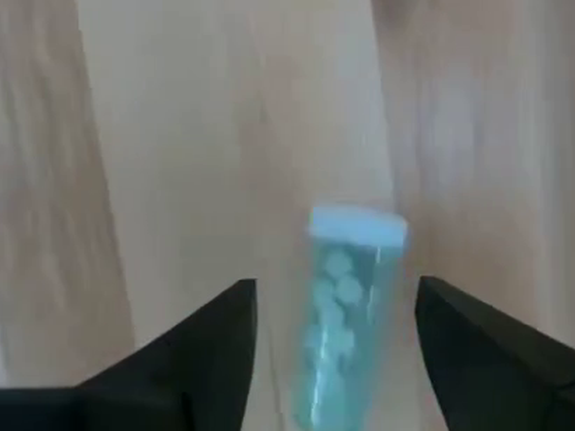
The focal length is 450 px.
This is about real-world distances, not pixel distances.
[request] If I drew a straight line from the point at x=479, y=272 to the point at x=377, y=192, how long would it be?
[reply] About 3.8 cm, straight-line.
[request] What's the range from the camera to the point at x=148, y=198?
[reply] I'd estimate 13.9 cm.
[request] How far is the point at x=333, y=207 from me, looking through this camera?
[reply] 13.4 cm, roughly.
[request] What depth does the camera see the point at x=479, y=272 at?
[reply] The depth is 13.3 cm.
